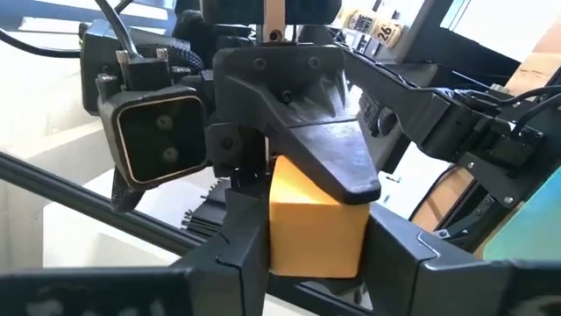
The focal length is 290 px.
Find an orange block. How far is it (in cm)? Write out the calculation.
Position in the image: (316, 225)
Opposite edges: (269, 213), (364, 231)
Apparent span = √((364 - 269)² + (231 - 213)²) = 97 px
Real span ≈ 2.9 cm
Distance from the camera = focal length × real span / apparent span = 290 × 2.9 / 97 = 8.7 cm
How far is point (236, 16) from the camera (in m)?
0.134
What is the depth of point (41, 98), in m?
2.367
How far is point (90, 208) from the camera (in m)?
0.486
